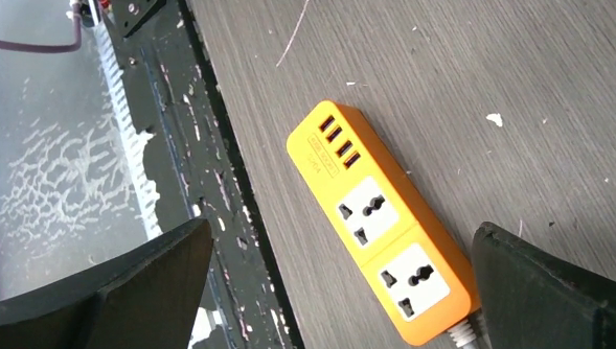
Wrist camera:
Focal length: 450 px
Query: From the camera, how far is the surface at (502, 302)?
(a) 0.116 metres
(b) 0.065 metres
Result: a
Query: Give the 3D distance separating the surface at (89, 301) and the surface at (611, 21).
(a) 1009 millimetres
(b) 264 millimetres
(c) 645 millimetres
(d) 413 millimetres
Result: b
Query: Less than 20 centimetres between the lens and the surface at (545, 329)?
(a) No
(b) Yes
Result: b
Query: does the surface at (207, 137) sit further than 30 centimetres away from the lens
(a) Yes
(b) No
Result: a
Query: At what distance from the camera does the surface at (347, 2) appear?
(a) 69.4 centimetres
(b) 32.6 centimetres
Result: b
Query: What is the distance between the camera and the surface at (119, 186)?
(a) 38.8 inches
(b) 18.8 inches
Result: b
